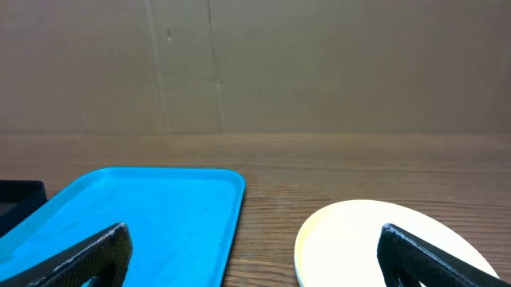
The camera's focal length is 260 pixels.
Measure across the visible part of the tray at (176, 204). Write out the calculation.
Physical span ~ 29.7 cm
Opposite edges: (19, 223), (235, 229)
Span in pixels = sqrt((235 - 19)**2 + (229 - 223)**2) = 216 px
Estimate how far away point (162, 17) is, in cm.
56.1
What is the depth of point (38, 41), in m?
0.621
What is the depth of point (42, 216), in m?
0.376
